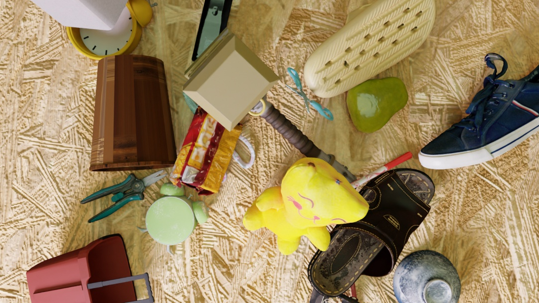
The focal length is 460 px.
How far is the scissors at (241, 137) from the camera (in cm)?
77.7
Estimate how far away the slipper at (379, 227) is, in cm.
74.1
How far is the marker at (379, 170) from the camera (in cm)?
76.0
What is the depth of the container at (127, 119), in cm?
71.9
